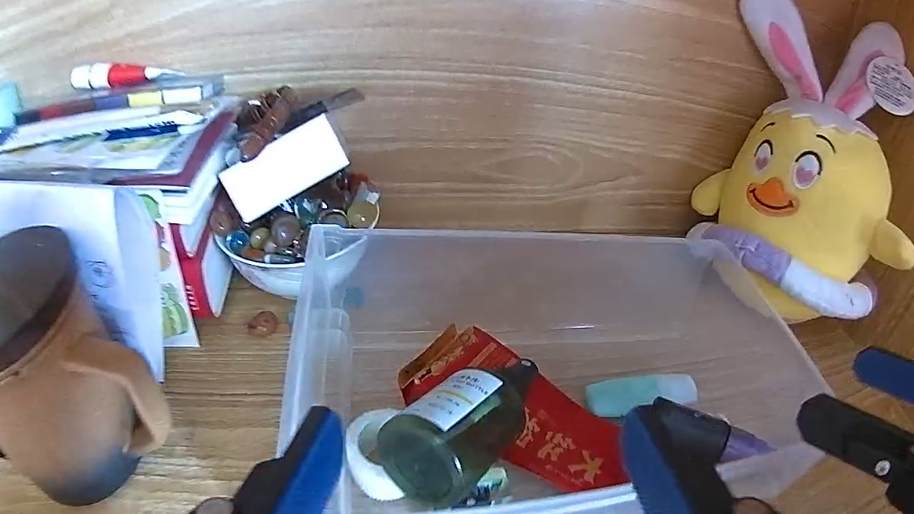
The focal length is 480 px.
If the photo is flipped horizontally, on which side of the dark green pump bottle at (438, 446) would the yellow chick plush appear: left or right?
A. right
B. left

B.

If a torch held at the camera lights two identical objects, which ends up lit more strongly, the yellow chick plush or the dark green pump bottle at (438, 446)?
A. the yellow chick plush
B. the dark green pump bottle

B.

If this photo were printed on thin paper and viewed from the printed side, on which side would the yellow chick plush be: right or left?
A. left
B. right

B.

